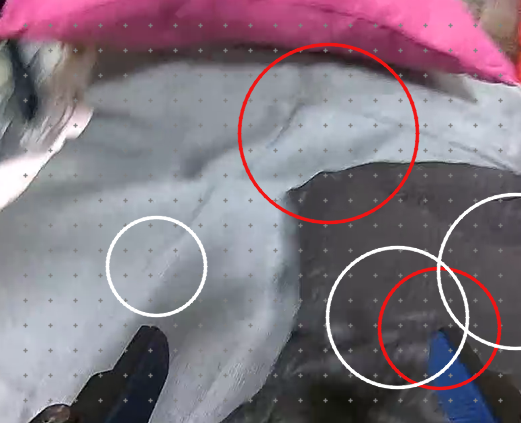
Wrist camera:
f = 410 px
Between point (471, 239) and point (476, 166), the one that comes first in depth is point (471, 239).
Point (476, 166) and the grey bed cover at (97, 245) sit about 0.298 m from each other.
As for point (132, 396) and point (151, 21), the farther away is point (151, 21).
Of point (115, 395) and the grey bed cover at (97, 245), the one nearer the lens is point (115, 395).
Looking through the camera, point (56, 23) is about 0.237 m away.
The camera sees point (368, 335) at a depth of 0.175 m.
